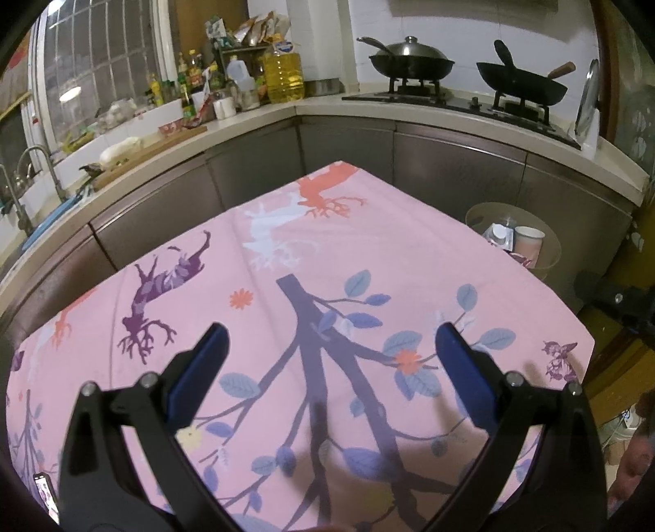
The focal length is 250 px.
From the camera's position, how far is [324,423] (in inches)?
7.30

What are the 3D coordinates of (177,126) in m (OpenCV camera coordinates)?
(-0.628, -0.545, 0.781)

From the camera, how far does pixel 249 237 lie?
383 millimetres

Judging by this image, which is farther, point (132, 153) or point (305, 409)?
point (132, 153)

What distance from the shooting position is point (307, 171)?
93.8 cm

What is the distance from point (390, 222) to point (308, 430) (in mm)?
303

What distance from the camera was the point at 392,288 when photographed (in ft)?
0.939

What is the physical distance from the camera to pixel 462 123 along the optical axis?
0.487 m

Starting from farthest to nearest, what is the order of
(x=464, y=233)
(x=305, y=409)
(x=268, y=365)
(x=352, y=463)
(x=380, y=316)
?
1. (x=464, y=233)
2. (x=380, y=316)
3. (x=268, y=365)
4. (x=305, y=409)
5. (x=352, y=463)

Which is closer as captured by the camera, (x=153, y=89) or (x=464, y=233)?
(x=464, y=233)

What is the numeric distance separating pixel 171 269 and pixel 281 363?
0.256 meters

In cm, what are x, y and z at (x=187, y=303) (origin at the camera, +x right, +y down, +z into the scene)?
(-19.1, 5.8, 29.3)

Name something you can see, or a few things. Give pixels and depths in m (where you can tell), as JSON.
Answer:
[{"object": "lidded dark wok", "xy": [409, 57], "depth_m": 0.561}, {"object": "wooden handle", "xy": [563, 69]}, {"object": "large yellow oil bottle", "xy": [283, 76], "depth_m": 0.851}, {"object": "pale countertop", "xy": [450, 119], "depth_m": 0.500}, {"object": "metal tap", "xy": [23, 219]}, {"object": "barred window", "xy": [102, 61]}]

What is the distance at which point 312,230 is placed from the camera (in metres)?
0.380

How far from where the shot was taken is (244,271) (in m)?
0.326

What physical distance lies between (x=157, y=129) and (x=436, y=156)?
3.485ft

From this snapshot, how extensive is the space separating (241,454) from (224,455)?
0.055 ft

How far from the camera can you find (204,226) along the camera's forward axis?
1.418ft
